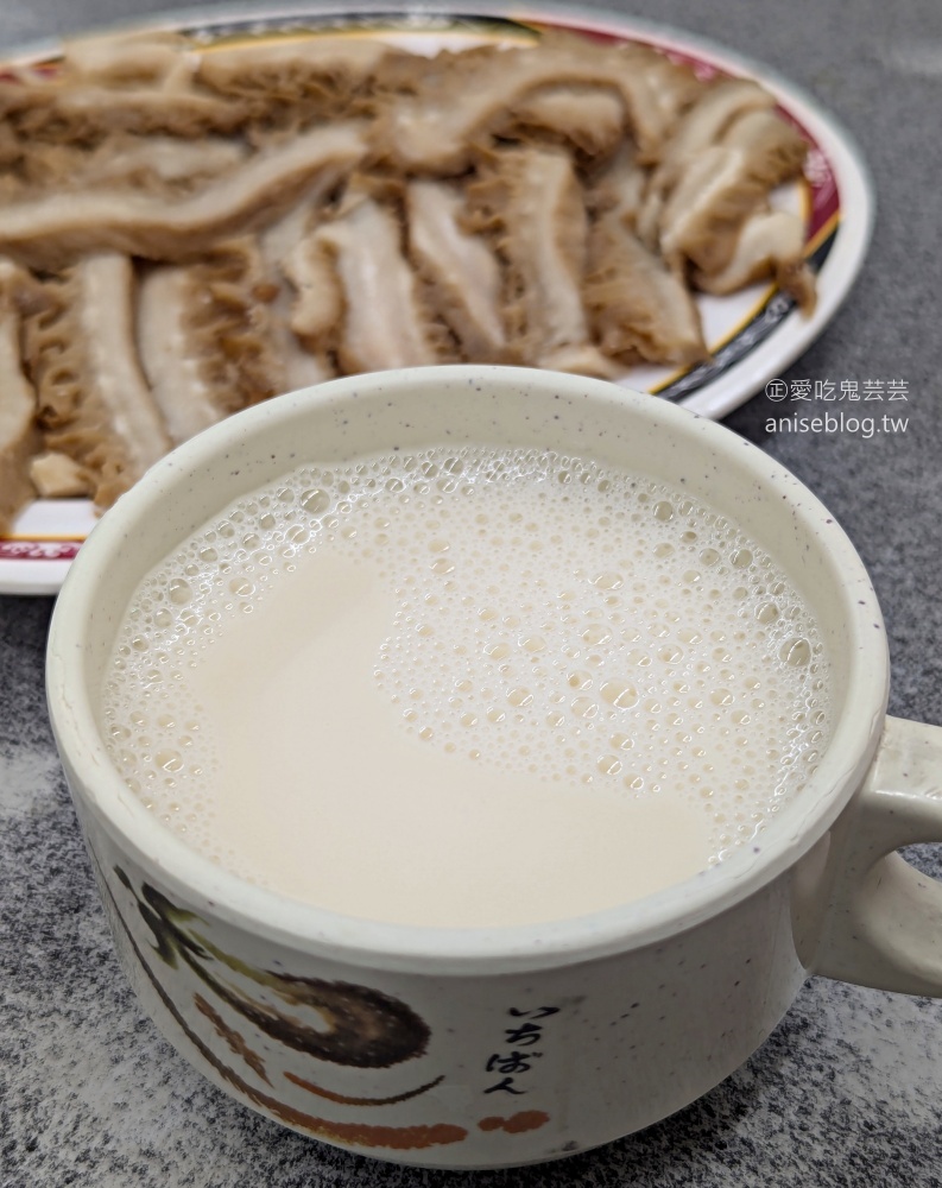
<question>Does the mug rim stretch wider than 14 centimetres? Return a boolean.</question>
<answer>False</answer>
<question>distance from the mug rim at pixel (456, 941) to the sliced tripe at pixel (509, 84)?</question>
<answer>28.6 centimetres</answer>
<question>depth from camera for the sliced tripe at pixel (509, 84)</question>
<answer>43.6 centimetres</answer>
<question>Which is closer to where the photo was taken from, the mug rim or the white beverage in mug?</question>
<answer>The mug rim</answer>
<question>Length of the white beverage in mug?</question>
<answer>9.9 centimetres</answer>
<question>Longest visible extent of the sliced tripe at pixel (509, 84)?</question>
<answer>7.5 centimetres</answer>
